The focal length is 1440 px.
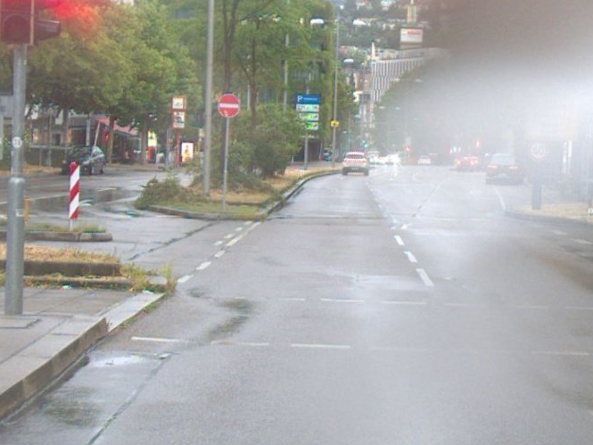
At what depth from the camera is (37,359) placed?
33.4 ft

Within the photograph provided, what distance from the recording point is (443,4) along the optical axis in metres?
41.5

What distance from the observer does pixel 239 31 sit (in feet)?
185

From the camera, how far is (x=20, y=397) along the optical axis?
925 cm

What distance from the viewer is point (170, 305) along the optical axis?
15.5m

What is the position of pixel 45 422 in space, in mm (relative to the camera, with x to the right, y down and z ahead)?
(-1490, 1127, 8701)

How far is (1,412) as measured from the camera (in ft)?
28.4

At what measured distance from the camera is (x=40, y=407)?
31.1ft

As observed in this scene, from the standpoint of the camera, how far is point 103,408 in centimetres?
924

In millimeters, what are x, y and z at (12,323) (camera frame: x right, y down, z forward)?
(-2347, 791, 12162)

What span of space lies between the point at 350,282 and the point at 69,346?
8.42 m

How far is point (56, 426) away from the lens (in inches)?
340

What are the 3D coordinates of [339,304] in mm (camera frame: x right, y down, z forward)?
(478, 863, 15954)
